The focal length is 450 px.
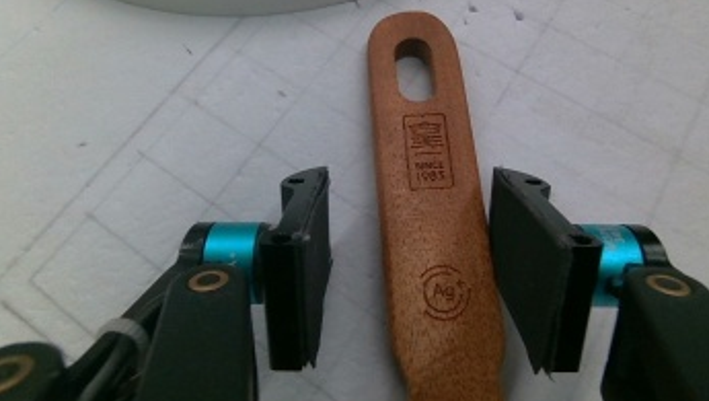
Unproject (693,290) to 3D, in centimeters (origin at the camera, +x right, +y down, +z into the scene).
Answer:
(4.9, 1.3, 6.3)

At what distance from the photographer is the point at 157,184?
0.116 metres

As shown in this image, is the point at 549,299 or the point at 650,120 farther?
the point at 650,120

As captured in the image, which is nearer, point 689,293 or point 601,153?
point 689,293

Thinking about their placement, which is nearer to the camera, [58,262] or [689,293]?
[689,293]

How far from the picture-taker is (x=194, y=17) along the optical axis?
0.134m

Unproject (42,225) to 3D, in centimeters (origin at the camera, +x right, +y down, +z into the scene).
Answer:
(-7.8, 0.6, 11.3)

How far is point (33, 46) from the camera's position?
131 mm

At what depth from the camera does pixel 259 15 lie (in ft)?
0.437

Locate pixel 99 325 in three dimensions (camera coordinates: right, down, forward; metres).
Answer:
(-0.059, 0.029, 0.105)

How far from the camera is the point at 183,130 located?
121 mm

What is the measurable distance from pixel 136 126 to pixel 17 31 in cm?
5.2

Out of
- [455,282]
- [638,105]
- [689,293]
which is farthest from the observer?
[638,105]

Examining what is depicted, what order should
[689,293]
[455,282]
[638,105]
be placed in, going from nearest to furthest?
[689,293], [455,282], [638,105]

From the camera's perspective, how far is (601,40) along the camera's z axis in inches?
5.04

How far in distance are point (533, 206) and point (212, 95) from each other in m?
0.090

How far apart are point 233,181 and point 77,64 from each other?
61 millimetres

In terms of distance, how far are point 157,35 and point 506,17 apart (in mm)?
105

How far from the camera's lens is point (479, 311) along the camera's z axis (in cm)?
9.7

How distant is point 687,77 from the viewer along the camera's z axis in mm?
123

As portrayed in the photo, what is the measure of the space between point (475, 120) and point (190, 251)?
0.081m

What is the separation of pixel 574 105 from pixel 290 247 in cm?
9.4

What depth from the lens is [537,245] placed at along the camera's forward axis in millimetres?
74
